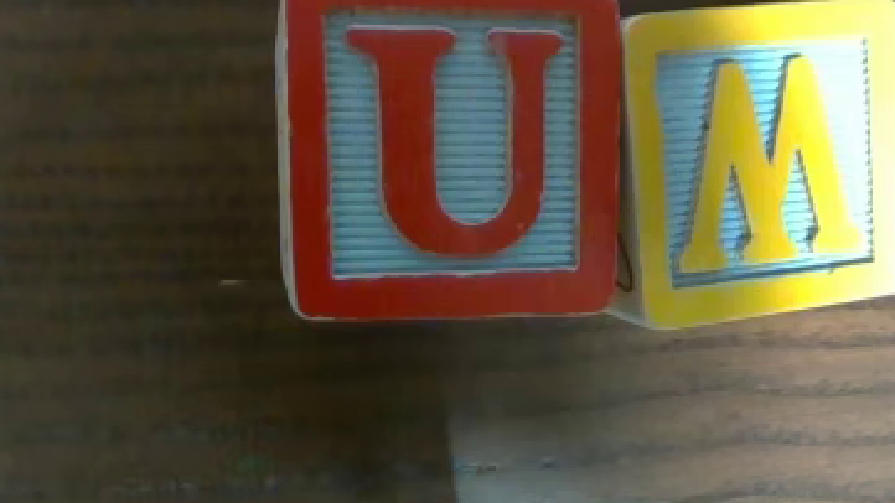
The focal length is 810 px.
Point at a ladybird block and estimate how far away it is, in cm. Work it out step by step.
Position in the image: (445, 68)
Edge pixels: (281, 143), (616, 143)
Apparent size = 616 - 281 = 335 px
Actual size ≈ 3.1 cm
Depth = focal length · actual size / apparent size = 810 · 3.1 / 335 = 7.5 cm
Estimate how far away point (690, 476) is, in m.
0.117
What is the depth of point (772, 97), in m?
0.080
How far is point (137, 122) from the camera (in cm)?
9.4
